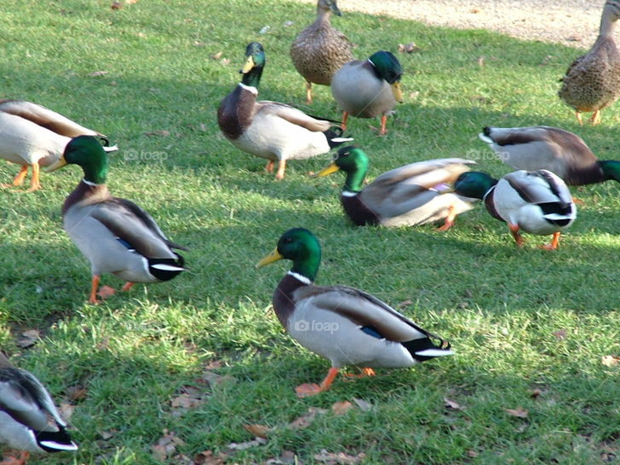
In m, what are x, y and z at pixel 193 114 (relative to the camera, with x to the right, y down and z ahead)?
(-1.00, -1.01, 15.05)

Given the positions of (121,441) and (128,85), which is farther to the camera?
(128,85)

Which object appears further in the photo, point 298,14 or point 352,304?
point 298,14

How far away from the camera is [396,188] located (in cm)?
1073

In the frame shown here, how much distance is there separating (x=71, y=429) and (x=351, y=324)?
1.23m

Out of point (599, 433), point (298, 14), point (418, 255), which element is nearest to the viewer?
point (599, 433)

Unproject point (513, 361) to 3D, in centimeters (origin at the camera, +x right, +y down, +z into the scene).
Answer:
(92, 58, 801)

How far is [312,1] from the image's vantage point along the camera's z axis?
22.1 meters

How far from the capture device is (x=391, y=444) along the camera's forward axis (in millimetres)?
7058

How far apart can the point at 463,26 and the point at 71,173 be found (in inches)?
380

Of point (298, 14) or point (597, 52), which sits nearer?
point (597, 52)

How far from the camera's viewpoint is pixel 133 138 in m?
13.8

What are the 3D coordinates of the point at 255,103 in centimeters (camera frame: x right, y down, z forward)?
(-39, -92, 1250)

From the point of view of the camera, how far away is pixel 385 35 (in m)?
19.9

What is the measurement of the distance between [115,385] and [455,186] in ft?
12.1

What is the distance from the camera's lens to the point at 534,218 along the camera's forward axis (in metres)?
10.1

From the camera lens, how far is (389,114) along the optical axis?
15.2 metres

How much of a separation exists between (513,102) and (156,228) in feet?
26.9

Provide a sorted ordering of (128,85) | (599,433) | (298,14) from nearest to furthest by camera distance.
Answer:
(599,433) < (128,85) < (298,14)

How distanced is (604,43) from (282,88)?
10.7ft

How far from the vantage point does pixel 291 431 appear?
7242mm

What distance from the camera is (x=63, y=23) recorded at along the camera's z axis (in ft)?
63.5

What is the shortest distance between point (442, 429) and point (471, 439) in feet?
0.48
